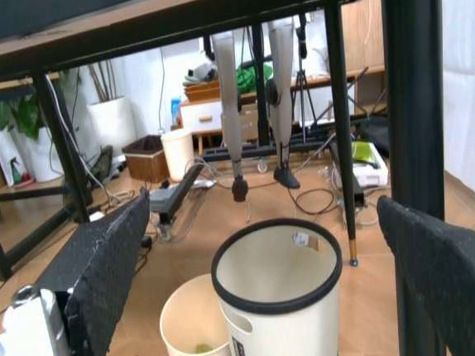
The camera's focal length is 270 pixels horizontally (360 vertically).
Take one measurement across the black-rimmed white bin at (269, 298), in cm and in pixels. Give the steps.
Real size ≈ 18.6 cm
Opposite edges: (218, 298), (338, 298)
Apparent size = 338 − 218 = 120 px
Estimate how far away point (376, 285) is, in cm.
98.2
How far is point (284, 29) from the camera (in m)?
1.034
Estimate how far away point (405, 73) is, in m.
0.237
